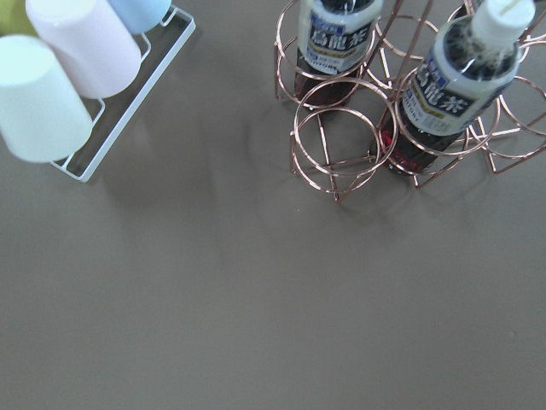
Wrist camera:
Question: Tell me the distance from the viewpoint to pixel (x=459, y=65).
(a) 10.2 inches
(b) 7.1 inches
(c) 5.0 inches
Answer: a

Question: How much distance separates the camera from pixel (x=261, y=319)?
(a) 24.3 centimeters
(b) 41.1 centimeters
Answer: b

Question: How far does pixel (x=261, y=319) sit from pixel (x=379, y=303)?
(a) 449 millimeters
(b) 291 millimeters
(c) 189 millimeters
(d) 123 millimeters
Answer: d

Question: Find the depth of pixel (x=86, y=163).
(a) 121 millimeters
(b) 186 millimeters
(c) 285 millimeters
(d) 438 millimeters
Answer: d

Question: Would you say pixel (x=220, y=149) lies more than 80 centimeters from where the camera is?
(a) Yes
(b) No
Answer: b

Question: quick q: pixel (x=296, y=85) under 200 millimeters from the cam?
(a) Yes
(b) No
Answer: b

